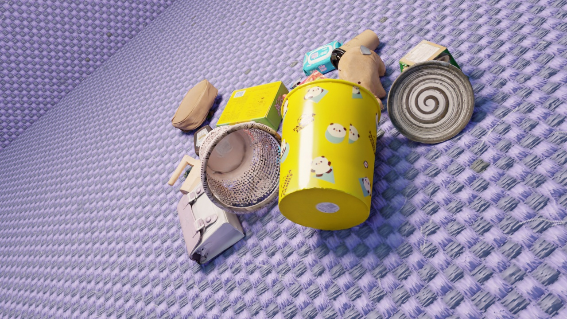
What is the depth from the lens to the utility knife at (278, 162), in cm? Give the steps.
Edge pixels: (279, 138), (277, 181)
Actual size parallel to the image plane ≈ 11.7 cm
Size in the image = √((279 - 277)² + (181 - 138)²) = 43 px
Focal length ≈ 410 px
Distance from the camera = focal length × actual size / size in the image = 410 × 11.7 / 43 = 111.6 cm
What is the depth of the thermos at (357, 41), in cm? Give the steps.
Edge pixels: (331, 63), (377, 35)
Actual size parallel to the image plane ≈ 15.5 cm
Size in the image = √((377 - 331)² + (63 - 35)²) = 54 px
Distance from the camera = focal length × actual size / size in the image = 410 × 15.5 / 54 = 117.7 cm
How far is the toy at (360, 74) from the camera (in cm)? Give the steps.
Edge pixels: (339, 61), (385, 94)
Actual size parallel to the image plane ≈ 14.7 cm
Size in the image = √((385 - 339)² + (94 - 61)²) = 57 px
Distance from the camera = focal length × actual size / size in the image = 410 × 14.7 / 57 = 105.7 cm
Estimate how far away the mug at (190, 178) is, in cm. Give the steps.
Edge pixels: (200, 159), (180, 191)
Actual size parallel to the image plane ≈ 10.8 cm
Size in the image = √((200 - 180)² + (191 - 159)²) = 38 px
Distance from the camera = focal length × actual size / size in the image = 410 × 10.8 / 38 = 116.5 cm
